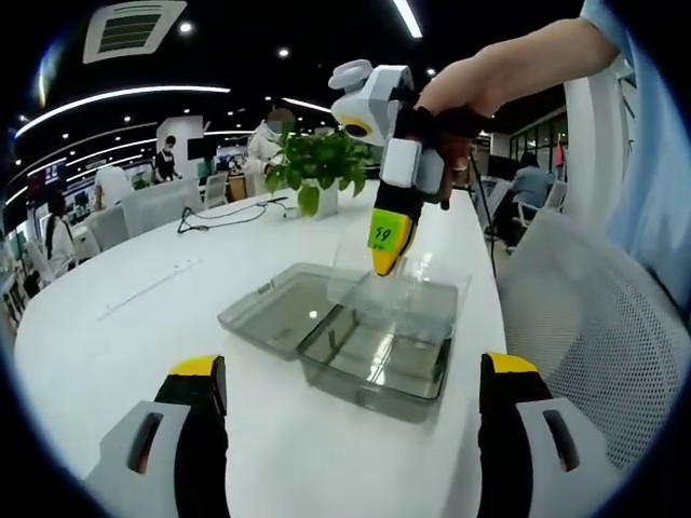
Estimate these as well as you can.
Need depth of the spot at pixel (344, 452) from the camera.
[A] 1.6 inches [B] 2.8 inches [C] 4.8 inches

C

In the actual world, the spot at pixel (328, 342) is how far from the spot at pixel (401, 427)?
[A] 1.2 inches [B] 8.3 inches [C] 4.3 inches [D] 2.2 inches

C

Measure the straight-line distance from the spot at pixel (344, 452) to the spot at pixel (220, 281).
[A] 13.3 inches [B] 8.9 inches

A

What's the range from the camera to the spot at pixel (220, 281)?
[A] 13.8 inches [B] 30.0 inches

A

How far does the spot at pixel (516, 234) lie from the point of view of this shot?
[A] 41.6 inches [B] 86.4 inches

B

How much further from the camera does the spot at pixel (502, 117) appear to be than the spot at pixel (381, 258)?
[A] 137.8 inches [B] 197.1 inches [C] 282.1 inches

A

